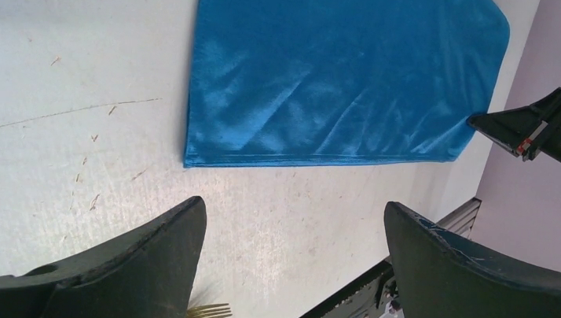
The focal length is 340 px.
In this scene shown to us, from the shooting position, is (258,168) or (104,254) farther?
(258,168)

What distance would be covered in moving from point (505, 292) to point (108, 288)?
0.081 meters

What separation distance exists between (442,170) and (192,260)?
552mm

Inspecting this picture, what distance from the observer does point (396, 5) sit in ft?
1.129

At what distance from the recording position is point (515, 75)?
2.222 feet

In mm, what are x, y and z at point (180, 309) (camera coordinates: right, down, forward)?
(-35, 53, 119)

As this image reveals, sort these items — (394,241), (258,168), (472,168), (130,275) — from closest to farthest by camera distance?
(130,275), (394,241), (258,168), (472,168)

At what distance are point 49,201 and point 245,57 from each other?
157 mm

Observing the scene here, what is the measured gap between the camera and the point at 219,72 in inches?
9.58

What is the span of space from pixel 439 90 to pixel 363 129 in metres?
0.161

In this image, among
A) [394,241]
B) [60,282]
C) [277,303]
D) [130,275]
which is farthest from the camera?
[277,303]

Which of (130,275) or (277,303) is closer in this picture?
(130,275)

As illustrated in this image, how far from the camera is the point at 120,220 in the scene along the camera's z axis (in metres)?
0.237

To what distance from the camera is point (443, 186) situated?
0.614 metres

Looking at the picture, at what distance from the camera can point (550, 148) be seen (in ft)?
1.414

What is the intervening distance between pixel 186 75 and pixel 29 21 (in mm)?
85

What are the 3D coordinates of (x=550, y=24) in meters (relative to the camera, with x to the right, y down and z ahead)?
(0.512, -0.256, 0.617)

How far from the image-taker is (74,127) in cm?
19.9

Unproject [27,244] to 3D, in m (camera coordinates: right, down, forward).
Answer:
(-0.150, 0.051, 0.205)

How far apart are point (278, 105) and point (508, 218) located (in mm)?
740

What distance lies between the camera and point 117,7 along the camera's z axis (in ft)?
0.629

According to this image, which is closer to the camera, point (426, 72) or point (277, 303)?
point (277, 303)

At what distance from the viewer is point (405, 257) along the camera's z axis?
0.381ft
